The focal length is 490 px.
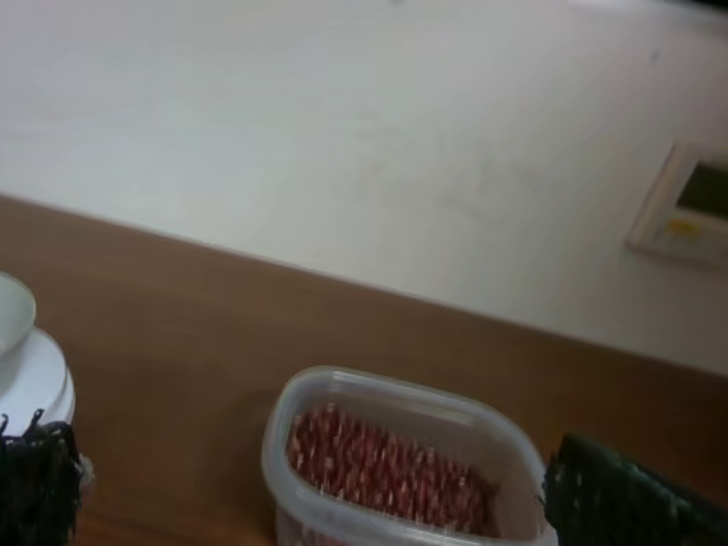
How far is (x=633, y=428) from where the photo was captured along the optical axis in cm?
51.1

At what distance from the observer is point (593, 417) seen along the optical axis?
1.668 ft

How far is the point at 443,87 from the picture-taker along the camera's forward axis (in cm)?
55.6

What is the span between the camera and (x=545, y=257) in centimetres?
63.4

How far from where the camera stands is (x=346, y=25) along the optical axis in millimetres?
531

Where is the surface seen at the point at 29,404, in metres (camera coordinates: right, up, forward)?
(-0.200, -0.078, 0.276)

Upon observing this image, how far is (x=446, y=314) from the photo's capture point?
24.93 inches

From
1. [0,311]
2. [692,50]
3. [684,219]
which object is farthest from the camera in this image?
[684,219]

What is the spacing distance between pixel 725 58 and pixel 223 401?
0.61 m

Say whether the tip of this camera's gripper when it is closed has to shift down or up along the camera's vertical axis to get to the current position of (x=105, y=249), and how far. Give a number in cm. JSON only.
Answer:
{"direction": "up", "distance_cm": 6.2}

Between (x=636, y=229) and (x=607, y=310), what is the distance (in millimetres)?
112

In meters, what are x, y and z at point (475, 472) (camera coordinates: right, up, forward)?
(0.072, -0.131, 0.330)

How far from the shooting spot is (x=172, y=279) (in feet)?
1.73

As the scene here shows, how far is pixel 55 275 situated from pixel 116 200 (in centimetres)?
16.5

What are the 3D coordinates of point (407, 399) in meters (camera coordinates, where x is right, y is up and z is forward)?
(0.028, -0.084, 0.329)

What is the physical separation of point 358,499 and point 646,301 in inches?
20.98

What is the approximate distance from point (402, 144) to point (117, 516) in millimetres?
464

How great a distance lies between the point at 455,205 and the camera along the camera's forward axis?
0.61m

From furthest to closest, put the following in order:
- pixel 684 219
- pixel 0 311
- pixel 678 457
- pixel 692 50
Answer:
pixel 684 219 > pixel 692 50 > pixel 678 457 > pixel 0 311

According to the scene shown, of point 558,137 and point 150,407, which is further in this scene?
point 558,137

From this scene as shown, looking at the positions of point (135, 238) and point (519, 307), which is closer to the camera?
point (135, 238)

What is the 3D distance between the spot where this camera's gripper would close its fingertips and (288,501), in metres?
0.16

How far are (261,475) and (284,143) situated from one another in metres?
0.39

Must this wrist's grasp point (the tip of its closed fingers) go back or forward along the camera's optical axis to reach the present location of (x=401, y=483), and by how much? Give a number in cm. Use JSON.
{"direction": "forward", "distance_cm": 20.2}

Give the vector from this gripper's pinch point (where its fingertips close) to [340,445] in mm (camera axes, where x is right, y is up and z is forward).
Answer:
(-6, -70, 206)

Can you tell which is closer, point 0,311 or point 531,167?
point 0,311

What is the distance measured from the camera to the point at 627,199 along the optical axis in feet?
1.98
